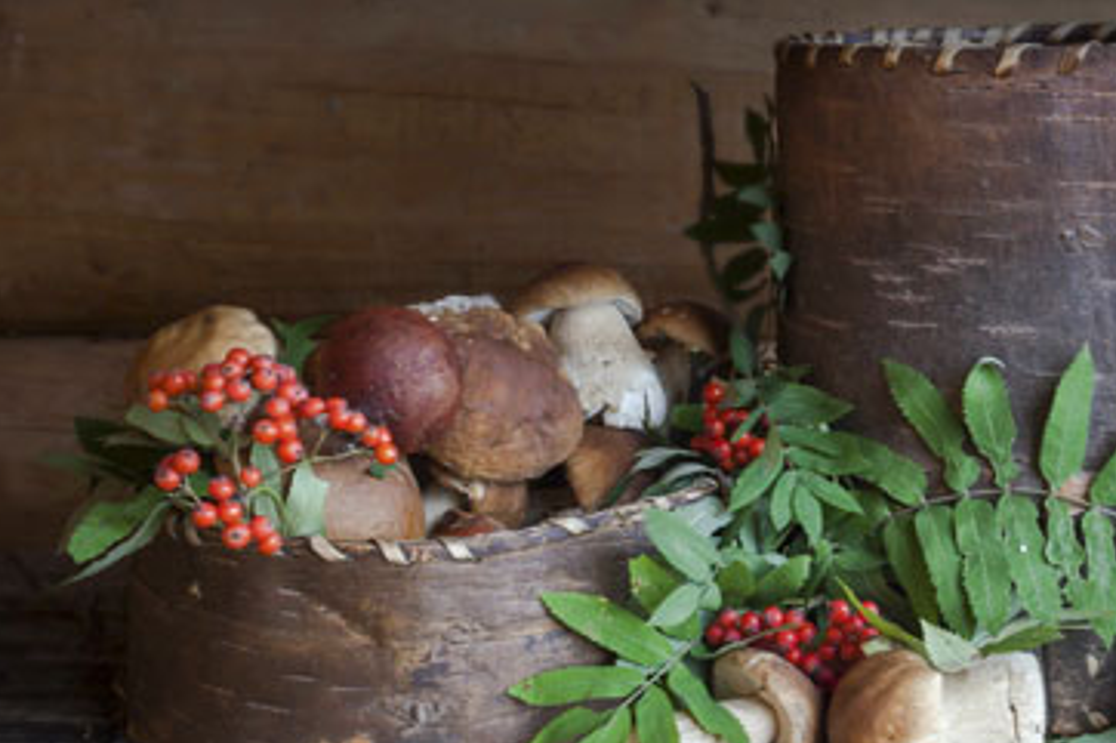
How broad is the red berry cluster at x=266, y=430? roughly 7.4 cm
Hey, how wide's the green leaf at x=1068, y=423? roughly 1.6 cm
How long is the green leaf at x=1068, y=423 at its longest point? roughly 5.7 cm
